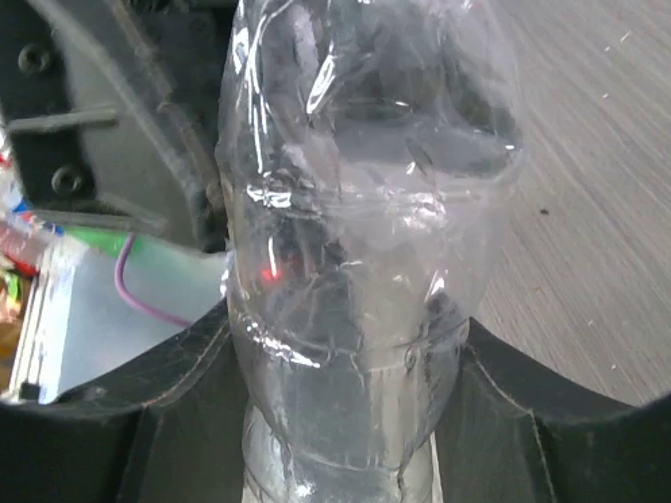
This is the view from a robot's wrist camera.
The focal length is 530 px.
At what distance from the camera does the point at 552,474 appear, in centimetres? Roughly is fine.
Approximately 6 centimetres.

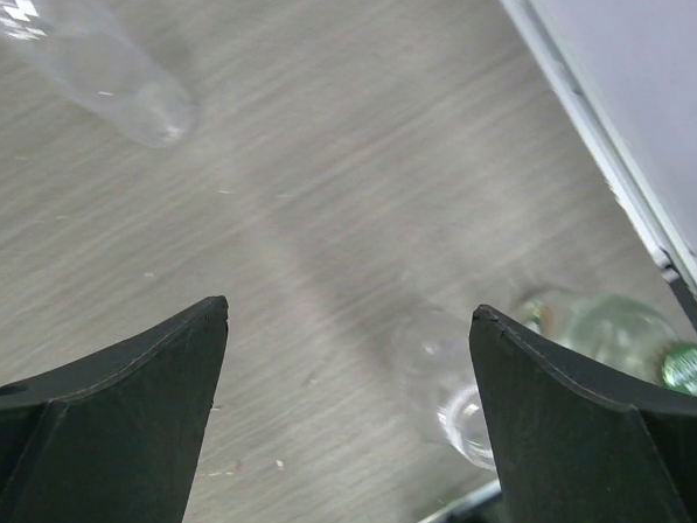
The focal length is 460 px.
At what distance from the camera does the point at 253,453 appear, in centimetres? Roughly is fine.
Approximately 38 centimetres.

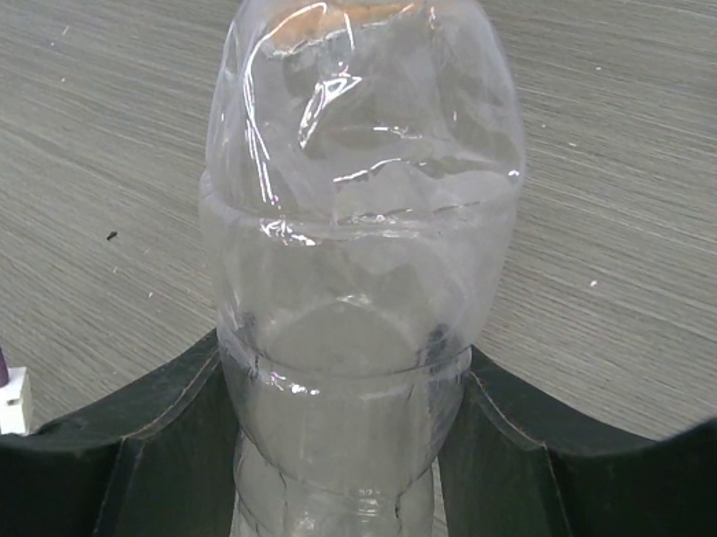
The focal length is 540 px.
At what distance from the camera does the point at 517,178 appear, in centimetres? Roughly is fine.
Approximately 31 centimetres.

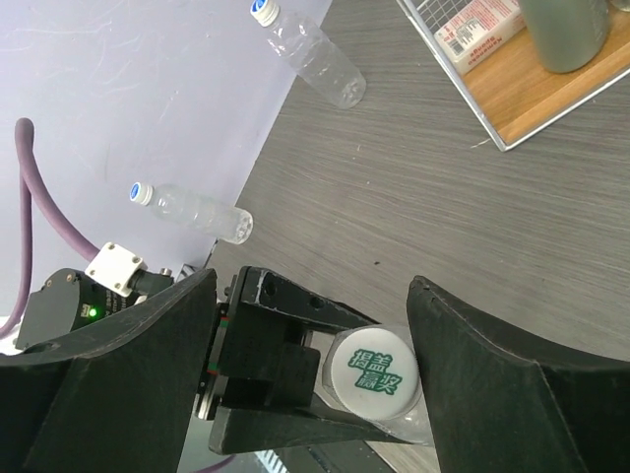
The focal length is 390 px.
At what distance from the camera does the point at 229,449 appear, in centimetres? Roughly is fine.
Approximately 19 centimetres.

